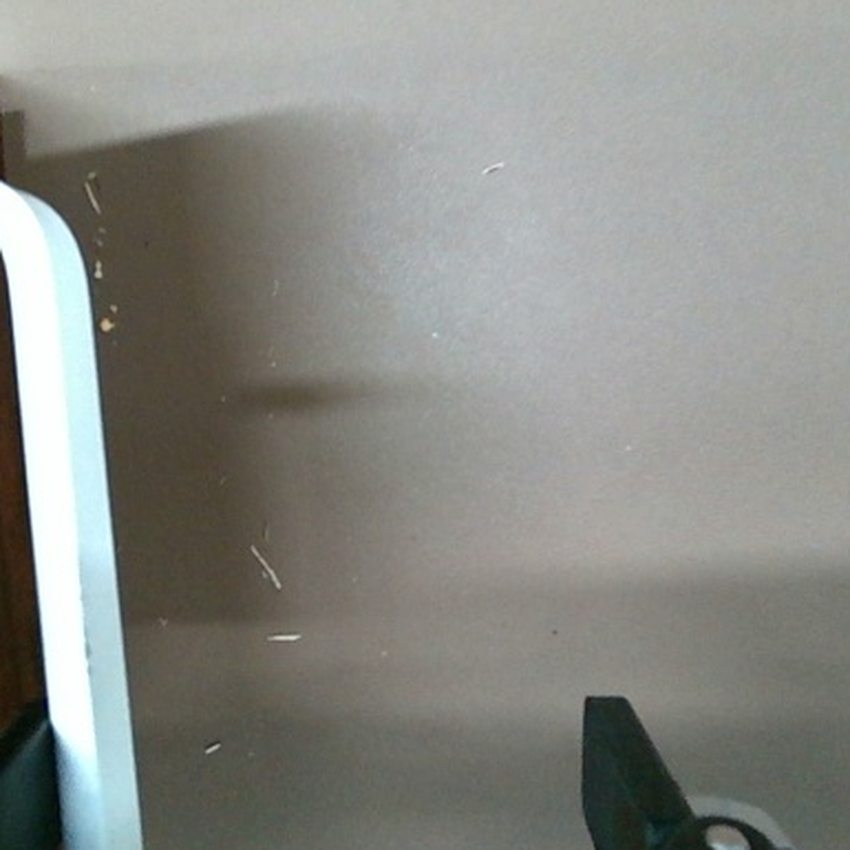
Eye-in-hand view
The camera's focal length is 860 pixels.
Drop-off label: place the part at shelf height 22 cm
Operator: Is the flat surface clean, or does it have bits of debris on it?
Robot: It has small pale slivers and crumbs scattered on it.
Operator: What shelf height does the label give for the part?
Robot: 22 cm
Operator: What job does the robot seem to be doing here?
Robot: Unclear; nothing is being held in view
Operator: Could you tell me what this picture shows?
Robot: A plain grey-brown surface scattered with small pale slivers and crumbs, with a rounded white bar along the left edge and a dark gripper finger at the lower right.
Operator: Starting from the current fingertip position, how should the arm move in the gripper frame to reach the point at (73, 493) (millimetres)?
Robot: 39 left, 49 up and 26 back
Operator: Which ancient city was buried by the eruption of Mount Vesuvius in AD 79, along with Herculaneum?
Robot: Pompeii
